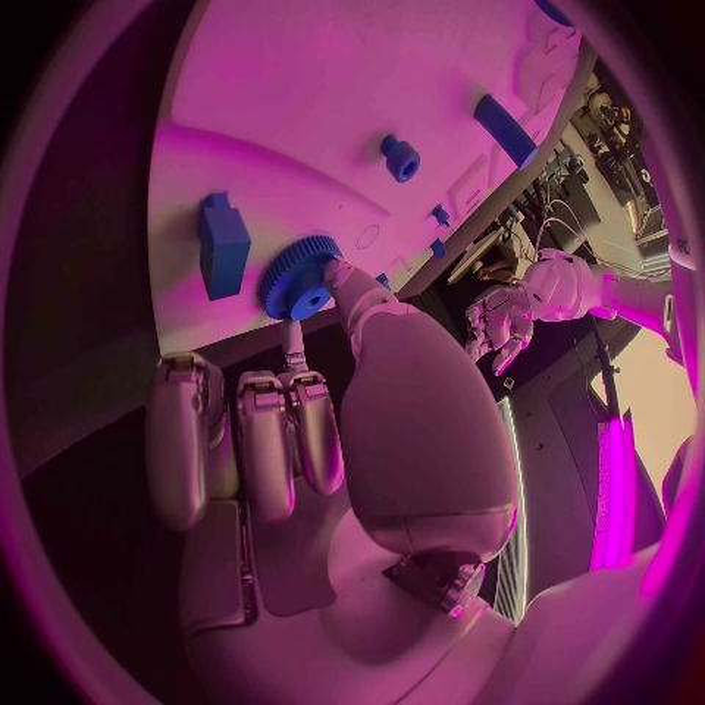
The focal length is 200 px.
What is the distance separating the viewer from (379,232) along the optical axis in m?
0.157

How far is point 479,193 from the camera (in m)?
0.190

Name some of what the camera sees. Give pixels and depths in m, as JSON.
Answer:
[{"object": "gear", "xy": [300, 281], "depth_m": 0.112}, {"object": "blue block", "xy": [223, 243], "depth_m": 0.049}]

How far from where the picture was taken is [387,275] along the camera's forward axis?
260mm

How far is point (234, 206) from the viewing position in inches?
2.47

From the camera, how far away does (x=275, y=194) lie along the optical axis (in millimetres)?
71

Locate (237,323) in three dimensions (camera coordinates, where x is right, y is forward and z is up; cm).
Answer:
(-7.9, 13.0, 1.6)

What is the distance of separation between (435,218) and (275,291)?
202 mm

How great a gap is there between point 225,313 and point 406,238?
0.188m

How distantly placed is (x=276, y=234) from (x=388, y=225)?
10.5 cm

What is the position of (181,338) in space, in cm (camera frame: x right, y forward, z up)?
(-10.1, 9.6, 0.7)

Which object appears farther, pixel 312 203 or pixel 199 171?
pixel 312 203

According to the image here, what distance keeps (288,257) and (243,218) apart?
1.37 inches

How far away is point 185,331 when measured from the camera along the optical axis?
3.73 inches

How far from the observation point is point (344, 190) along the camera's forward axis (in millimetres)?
94

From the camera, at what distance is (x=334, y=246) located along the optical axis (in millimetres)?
118

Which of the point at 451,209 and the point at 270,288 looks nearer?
the point at 270,288

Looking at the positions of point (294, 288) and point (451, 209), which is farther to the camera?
point (451, 209)
